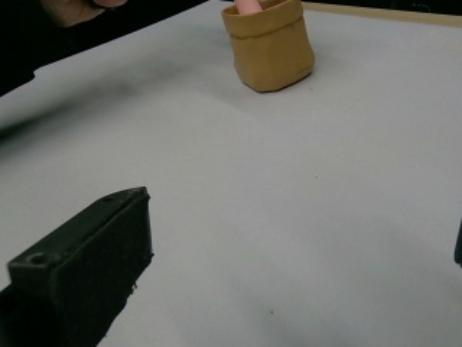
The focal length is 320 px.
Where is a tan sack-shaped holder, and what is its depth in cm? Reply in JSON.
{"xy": [270, 42], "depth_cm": 29.0}
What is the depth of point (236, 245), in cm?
18.9
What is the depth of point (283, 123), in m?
0.275
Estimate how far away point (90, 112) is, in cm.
37.4
